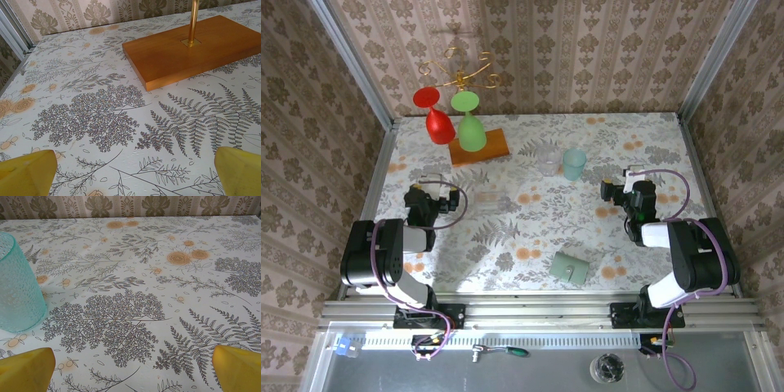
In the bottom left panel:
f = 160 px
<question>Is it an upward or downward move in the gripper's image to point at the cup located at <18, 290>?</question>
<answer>Up, in its own frame.</answer>
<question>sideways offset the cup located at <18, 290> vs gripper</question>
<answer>I'd say 0.11m left.</answer>
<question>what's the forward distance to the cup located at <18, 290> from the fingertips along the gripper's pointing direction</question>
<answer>0.07m.</answer>
